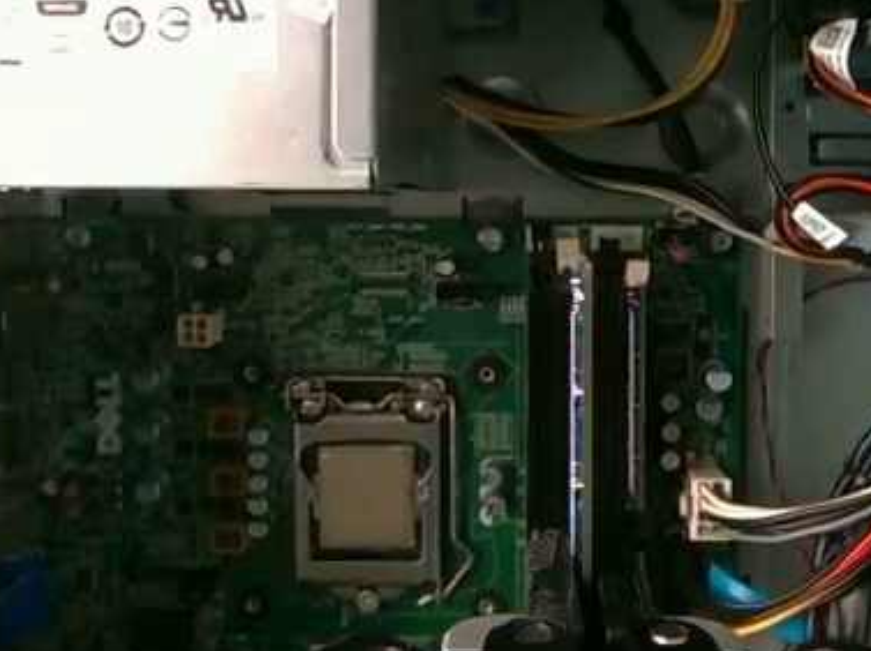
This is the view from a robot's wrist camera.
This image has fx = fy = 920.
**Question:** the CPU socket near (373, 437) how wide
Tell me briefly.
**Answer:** The CPU socket near (373, 437): about 2 inches.

